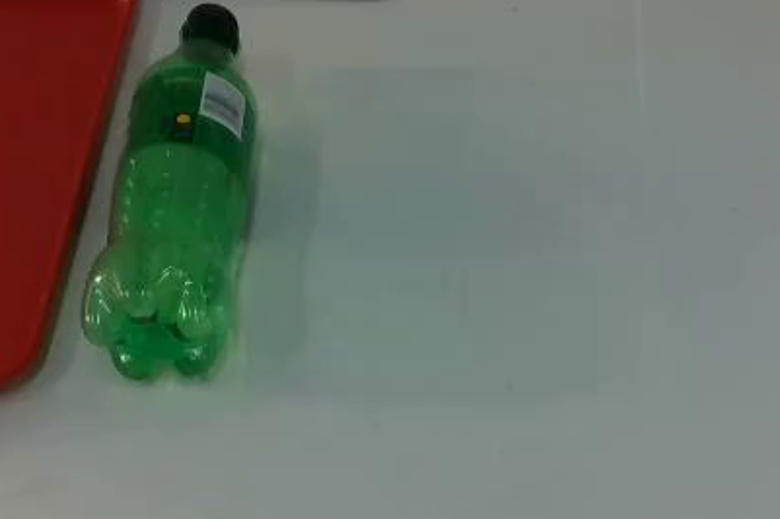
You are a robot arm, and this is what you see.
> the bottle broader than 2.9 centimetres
yes
